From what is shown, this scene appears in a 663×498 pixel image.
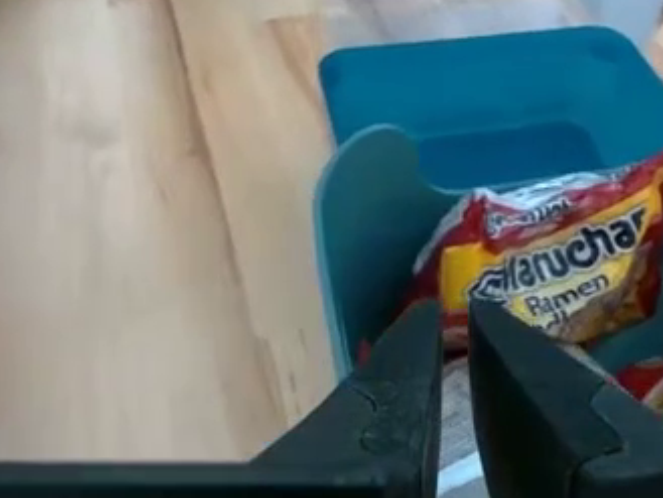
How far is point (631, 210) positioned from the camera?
244 millimetres

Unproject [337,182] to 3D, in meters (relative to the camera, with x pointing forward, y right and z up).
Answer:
(0.235, 0.003, 0.024)

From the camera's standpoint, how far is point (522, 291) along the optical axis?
240 mm

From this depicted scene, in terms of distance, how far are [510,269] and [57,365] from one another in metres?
0.213

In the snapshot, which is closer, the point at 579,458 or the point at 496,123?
the point at 579,458

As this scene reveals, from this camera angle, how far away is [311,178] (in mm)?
389

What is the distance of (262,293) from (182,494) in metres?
0.306

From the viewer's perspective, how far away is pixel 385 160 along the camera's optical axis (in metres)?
0.249

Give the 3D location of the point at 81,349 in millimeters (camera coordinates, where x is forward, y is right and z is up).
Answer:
(323, -116, -47)

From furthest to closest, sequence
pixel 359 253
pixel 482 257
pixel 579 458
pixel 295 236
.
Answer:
pixel 295 236 → pixel 359 253 → pixel 482 257 → pixel 579 458

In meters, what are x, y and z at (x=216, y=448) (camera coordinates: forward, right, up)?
(0.292, -0.048, -0.085)

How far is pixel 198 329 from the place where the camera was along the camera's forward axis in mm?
328

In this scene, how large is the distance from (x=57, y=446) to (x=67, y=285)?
0.085 m

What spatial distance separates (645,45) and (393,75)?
175 mm

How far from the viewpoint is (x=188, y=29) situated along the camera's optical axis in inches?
19.10

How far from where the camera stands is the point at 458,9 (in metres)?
0.348

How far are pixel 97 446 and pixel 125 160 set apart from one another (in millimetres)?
176

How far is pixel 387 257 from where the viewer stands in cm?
27.9

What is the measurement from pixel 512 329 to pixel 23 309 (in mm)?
303

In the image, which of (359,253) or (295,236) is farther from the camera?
(295,236)

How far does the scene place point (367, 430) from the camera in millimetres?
65

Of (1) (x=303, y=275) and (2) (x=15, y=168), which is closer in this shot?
(1) (x=303, y=275)

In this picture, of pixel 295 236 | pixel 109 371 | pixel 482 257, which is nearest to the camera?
pixel 482 257
